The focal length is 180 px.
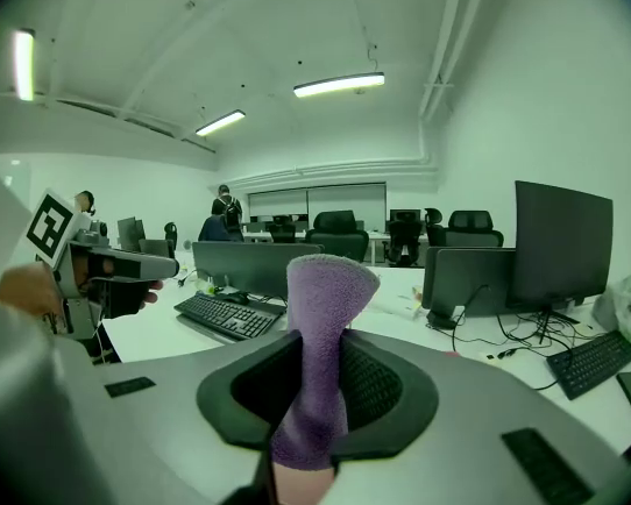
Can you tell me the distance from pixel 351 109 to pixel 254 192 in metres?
3.066

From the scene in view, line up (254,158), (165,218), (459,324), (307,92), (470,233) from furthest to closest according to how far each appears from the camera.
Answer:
(254,158), (165,218), (307,92), (470,233), (459,324)

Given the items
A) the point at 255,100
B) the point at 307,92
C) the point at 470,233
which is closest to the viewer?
the point at 470,233

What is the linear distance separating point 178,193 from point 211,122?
1905mm

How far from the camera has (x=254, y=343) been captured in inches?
3.30

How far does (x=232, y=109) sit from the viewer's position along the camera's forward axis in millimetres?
2707

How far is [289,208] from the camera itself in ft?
13.764

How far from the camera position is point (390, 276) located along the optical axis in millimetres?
993

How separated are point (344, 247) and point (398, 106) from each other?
3164 millimetres

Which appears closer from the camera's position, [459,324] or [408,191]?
[459,324]

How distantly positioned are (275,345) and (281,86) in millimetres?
3553

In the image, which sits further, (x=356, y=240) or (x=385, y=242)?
(x=385, y=242)

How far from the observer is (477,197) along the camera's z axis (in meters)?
1.521

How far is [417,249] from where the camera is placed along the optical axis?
8.326ft

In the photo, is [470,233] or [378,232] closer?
[470,233]

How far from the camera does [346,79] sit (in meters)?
1.546

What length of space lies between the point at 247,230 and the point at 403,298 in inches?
167.19

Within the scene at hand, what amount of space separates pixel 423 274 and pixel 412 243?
176.1cm

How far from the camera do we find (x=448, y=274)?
0.487m

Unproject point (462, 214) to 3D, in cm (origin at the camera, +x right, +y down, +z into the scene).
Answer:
(118.8, -29.3, 114.1)

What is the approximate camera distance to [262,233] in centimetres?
412.3

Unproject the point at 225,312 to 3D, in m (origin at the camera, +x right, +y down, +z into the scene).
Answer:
(-0.319, 0.214, 0.575)

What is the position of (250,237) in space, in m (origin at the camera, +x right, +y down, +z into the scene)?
(-1.510, -0.331, 3.971)
